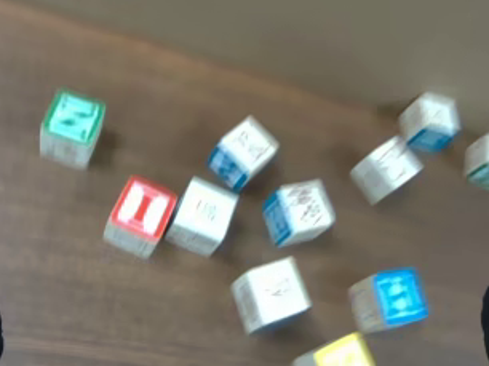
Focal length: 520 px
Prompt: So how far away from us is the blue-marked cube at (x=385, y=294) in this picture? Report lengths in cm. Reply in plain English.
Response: The camera sees the blue-marked cube at (x=385, y=294) at a depth of 31 cm.

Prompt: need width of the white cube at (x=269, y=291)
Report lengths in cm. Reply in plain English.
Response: The white cube at (x=269, y=291) is roughly 4 cm across.

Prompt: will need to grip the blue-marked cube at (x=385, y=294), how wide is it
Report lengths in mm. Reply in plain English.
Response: A gripper closing on the blue-marked cube at (x=385, y=294) needs an opening of about 32 mm.

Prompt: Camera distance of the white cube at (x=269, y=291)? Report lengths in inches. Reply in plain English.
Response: The estimated depth of the white cube at (x=269, y=291) from the camera is 11 in.

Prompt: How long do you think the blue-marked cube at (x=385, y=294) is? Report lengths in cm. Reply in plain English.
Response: The physical length of the blue-marked cube at (x=385, y=294) comes to roughly 4 cm.

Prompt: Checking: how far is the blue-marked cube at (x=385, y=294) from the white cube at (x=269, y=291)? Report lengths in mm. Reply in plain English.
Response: The real-world distance between the blue-marked cube at (x=385, y=294) and the white cube at (x=269, y=291) is approximately 76 mm.

